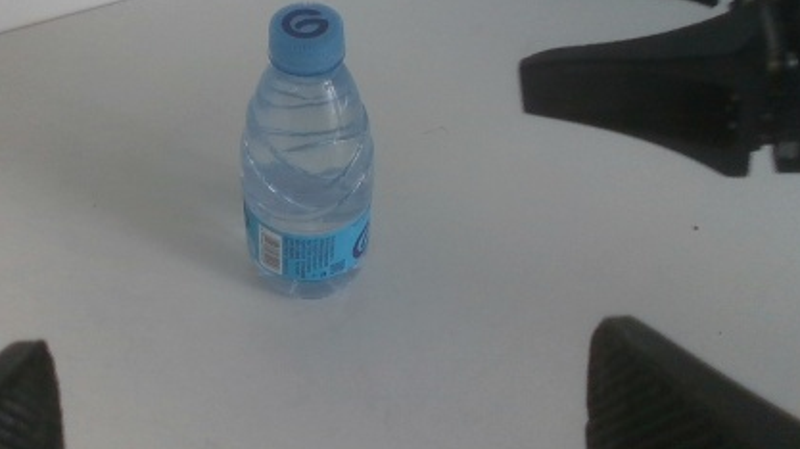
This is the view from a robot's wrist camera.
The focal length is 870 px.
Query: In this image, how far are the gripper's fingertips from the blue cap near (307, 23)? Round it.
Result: ~26 cm.
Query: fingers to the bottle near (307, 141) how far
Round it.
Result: ~27 cm.
